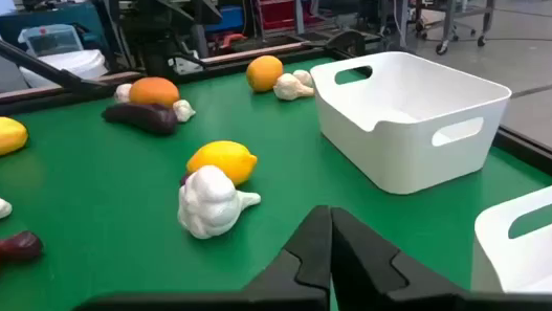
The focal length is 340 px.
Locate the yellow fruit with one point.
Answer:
[221, 163]

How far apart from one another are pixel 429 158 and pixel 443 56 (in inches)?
133.28

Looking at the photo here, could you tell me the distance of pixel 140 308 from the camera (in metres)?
0.036

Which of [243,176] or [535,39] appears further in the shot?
[535,39]

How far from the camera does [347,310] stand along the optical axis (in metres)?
0.080

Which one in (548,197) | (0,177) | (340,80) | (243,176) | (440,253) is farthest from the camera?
(340,80)

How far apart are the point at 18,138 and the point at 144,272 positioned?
1.161 feet

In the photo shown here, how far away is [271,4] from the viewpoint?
11.730 ft

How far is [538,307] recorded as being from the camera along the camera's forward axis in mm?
33

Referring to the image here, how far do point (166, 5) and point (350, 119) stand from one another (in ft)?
1.060

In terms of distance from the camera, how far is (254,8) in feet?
11.682

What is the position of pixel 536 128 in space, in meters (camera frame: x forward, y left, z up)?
(1.876, -1.534, 0.161)

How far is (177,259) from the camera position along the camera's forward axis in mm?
280

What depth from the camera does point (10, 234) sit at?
1.095 feet

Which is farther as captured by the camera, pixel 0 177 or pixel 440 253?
pixel 0 177

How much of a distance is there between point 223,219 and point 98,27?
264.9 centimetres

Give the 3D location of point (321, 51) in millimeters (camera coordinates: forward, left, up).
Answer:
(749, -101, 229)

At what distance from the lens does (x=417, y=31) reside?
3.638 m
